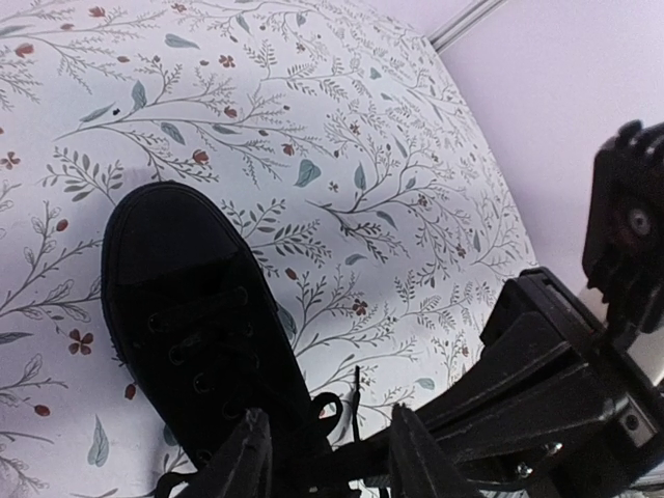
Vector, fingertips to the shoe, camera axes x right, y down, z forward, centimeters.

(-5.6, -1.2, 4.9)

